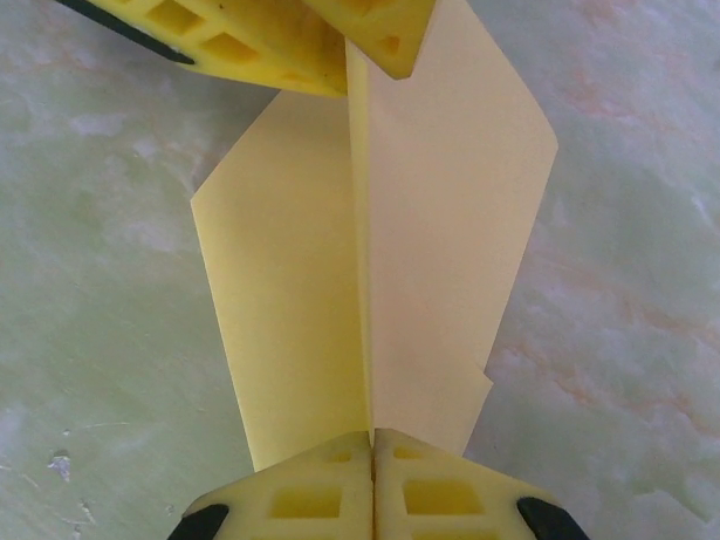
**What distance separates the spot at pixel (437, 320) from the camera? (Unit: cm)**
13.6 cm

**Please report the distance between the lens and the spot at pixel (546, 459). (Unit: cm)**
13.1 cm

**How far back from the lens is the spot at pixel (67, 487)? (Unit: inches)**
3.8 in

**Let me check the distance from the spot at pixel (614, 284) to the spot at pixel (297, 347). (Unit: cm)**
11.9 cm

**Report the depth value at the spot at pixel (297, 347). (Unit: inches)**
4.8 in

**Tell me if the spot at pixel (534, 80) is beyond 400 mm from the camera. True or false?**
false

